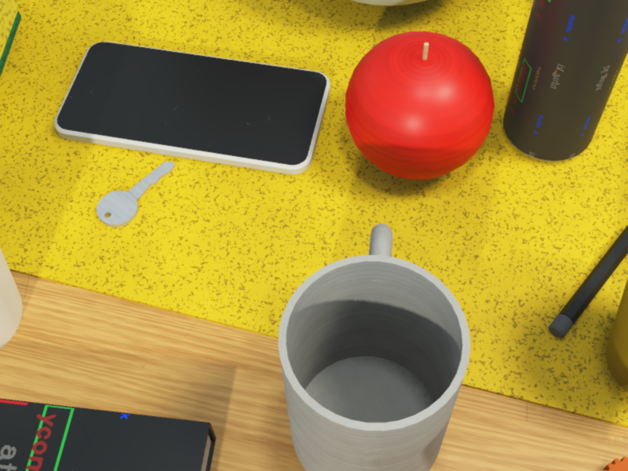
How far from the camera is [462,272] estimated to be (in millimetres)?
463

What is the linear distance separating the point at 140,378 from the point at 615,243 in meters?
0.263

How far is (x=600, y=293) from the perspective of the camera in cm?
45.4

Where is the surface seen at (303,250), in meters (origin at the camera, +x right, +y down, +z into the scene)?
(-0.006, 0.008, 0.472)

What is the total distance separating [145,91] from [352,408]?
23.7 centimetres

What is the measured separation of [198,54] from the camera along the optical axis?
1.775 ft

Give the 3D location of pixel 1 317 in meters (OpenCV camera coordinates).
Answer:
(-0.158, 0.041, 0.430)

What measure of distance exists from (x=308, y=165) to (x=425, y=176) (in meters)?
0.072

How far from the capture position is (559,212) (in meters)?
0.481

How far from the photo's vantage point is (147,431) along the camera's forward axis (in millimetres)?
399

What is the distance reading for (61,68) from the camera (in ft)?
1.795

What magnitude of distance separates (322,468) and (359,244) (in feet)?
0.455

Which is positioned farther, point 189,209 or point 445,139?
point 189,209

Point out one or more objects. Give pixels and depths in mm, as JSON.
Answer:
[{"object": "phone", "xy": [195, 107], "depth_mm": 517}, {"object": "key", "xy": [128, 200], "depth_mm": 489}, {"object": "mug", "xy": [371, 363], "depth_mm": 432}]

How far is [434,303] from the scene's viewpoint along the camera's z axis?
35.6 centimetres

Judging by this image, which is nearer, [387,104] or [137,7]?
[387,104]

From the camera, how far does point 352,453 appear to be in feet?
1.117

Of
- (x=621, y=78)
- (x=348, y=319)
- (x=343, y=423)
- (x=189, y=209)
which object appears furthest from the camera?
(x=621, y=78)
